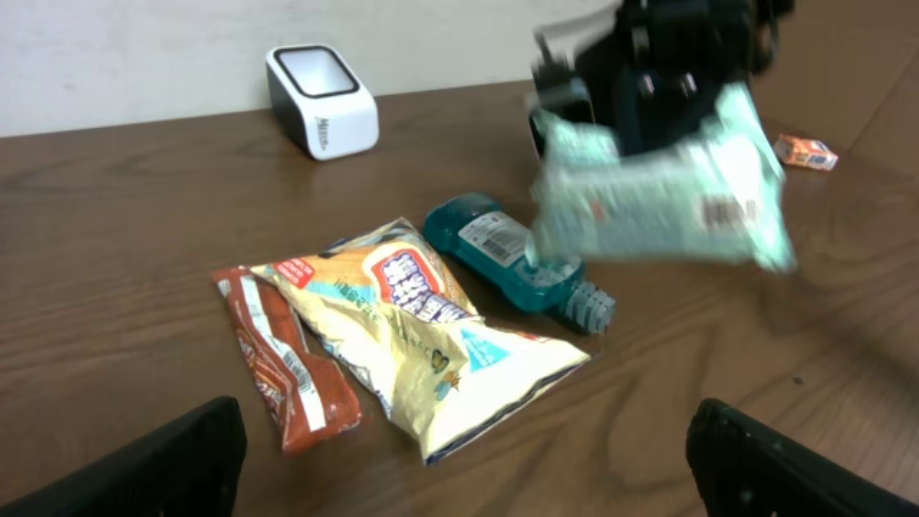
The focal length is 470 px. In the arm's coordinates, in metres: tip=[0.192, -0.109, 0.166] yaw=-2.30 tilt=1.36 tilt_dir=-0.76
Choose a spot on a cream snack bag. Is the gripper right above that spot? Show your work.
Cream snack bag: at (454, 372)
Where the gripper would land: below the image
Offset right in the image ≈ 0.012 m
Offset up in the image ≈ 0.102 m
Image right, in the arm's axes = (cos(yaw), sin(yaw)) = (cos(-2.30), sin(-2.30)) = (-0.666, -0.746)
Image up, in the arm's axes = (-sin(yaw), cos(yaw)) = (0.746, -0.666)
Move = offset right · image right + offset up · image up = 0.012 · (-0.666, -0.746) + 0.102 · (0.746, -0.666) = (0.068, -0.077) m
Goal = tip + move = (0.192, -0.109) + (0.068, -0.077) = (0.260, -0.186) m
Distance to move = √(0.068² + (-0.077)²) = 0.103 m
Lined up (within 0.02 m)? 0.103 ≥ 0.02, so no
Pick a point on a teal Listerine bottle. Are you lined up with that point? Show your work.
Teal Listerine bottle: at (474, 234)
Where the gripper would land: below the image
Offset right in the image ≈ 0.030 m
Offset up in the image ≈ 0.265 m
Image right, in the arm's axes = (cos(yaw), sin(yaw)) = (cos(-2.30), sin(-2.30)) = (-0.666, -0.746)
Image up, in the arm's axes = (-sin(yaw), cos(yaw)) = (0.746, -0.666)
Move = offset right · image right + offset up · image up = 0.030 · (-0.666, -0.746) + 0.265 · (0.746, -0.666) = (0.178, -0.199) m
Goal = tip + move = (0.192, -0.109) + (0.178, -0.199) = (0.370, -0.308) m
Distance to move = √(0.178² + (-0.199)²) = 0.267 m
Lined up (within 0.02 m)? 0.267 ≥ 0.02, so no
